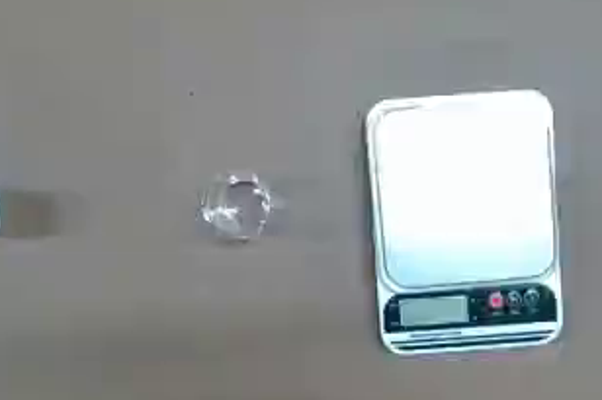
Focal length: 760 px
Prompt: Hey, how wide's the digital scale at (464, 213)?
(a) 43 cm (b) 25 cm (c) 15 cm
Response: c

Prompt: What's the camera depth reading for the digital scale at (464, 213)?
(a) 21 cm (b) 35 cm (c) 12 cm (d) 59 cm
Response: d

